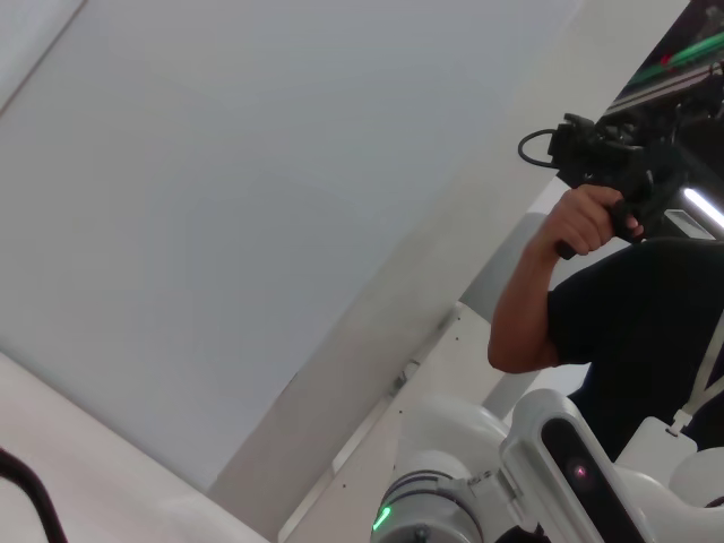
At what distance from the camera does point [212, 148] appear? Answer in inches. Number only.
25.1
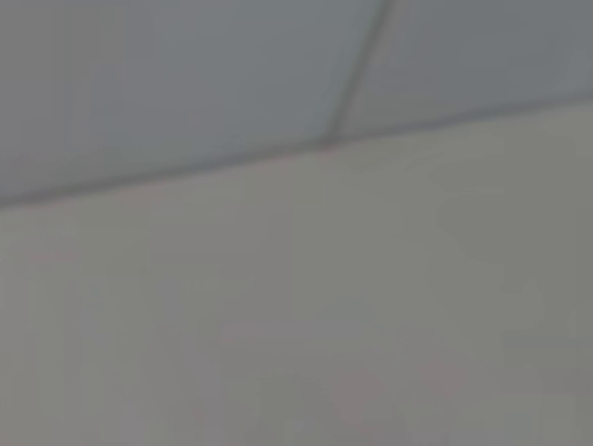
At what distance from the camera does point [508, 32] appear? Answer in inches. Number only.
22.4
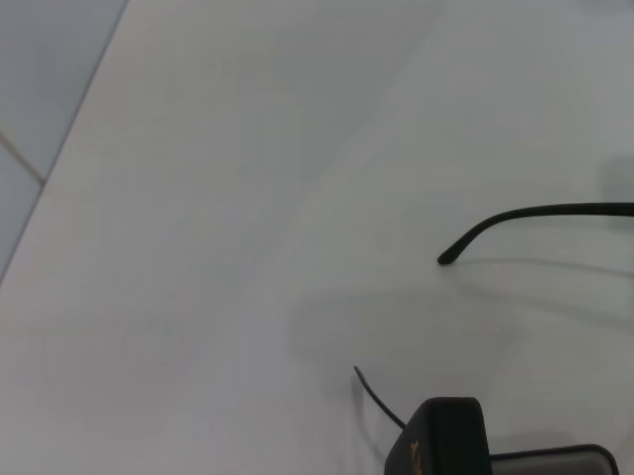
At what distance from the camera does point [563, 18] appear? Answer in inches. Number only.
18.3
